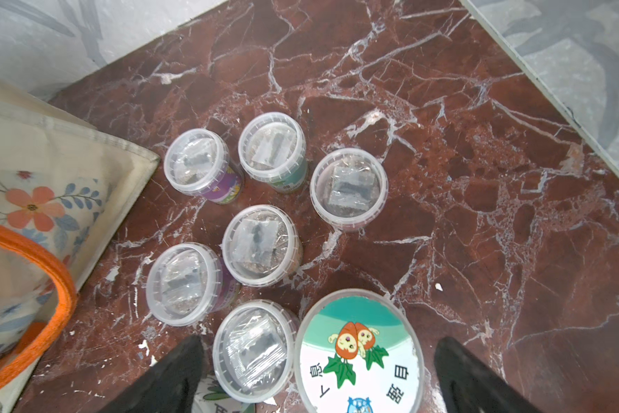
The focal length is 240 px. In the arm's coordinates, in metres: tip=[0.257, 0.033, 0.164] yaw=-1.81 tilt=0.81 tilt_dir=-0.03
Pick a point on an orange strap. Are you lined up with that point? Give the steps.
Orange strap: pixel (40, 344)
Spot straight below the gripper: (339, 327)
Error right in the picture: about -0.277 m
Error up in the picture: about -0.024 m
Picture right, in the arm's axes = (cos(yaw), sin(yaw)) = (cos(-1.81), sin(-1.81)) = (-0.237, -0.972)
Picture up, in the arm's axes = (-sin(yaw), cos(yaw)) = (0.972, -0.237)
Move = error right * picture right + error up * picture up = -0.277 * (-0.237, -0.972) + (-0.024) * (0.972, -0.237) = (0.042, 0.275) m
New position = tip + move = (0.257, 0.033) + (0.042, 0.275) = (0.299, 0.308) m
Distance to move = sqrt(0.042^2 + 0.275^2) = 0.278 m
Lined up (within 0.02 m)? 0.278 >= 0.02, so no
